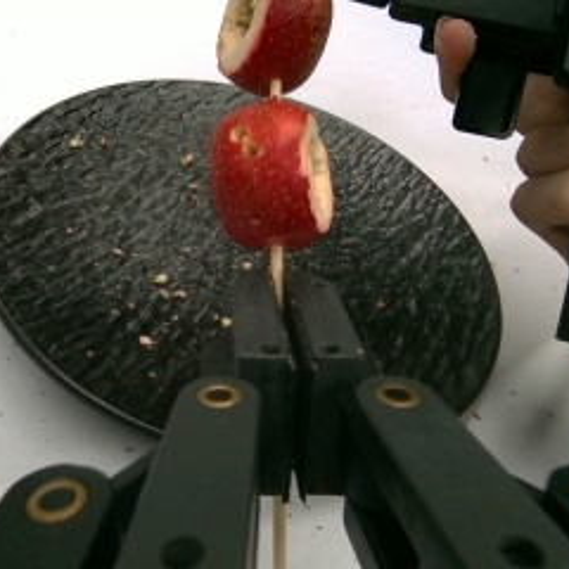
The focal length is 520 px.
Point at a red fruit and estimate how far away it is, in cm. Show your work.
Pixel: (271, 190)
Endpoints: (272, 100), (272, 243)
Span in the image = 243 - 100 = 143 px
Actual span: about 2.6 cm
Depth = focal length * actual span / span in the image = 520 * 2.6 / 143 = 9.5 cm
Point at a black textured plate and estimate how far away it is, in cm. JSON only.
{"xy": [98, 224], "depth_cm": 20.1}
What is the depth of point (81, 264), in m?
0.183
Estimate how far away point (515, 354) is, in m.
0.221
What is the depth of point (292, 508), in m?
0.155
